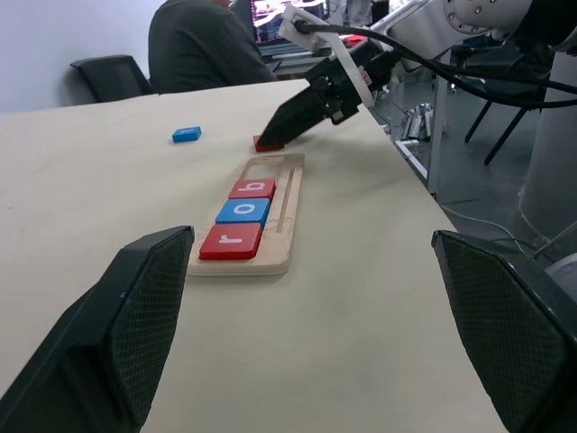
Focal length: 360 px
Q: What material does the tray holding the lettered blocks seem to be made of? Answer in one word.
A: Wood
Q: From the camera's point of view, is the spot at pixel (164, 260) or the spot at pixel (405, 412) farther away?
A: the spot at pixel (405, 412)
Q: Which is further into the scene, the seated person at (199, 46) or the spot at pixel (128, 290)?
A: the seated person at (199, 46)
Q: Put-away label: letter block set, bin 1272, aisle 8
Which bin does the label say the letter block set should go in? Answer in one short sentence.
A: The letter block set should go in bin 1272.
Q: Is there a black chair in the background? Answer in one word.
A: Yes
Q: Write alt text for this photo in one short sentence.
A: A robot arm reaches for a red block on a table beside a tray of lettered red and blue blocks.
Q: From the camera, how far is the spot at pixel (388, 197) in cm?
A: approximately 24 cm
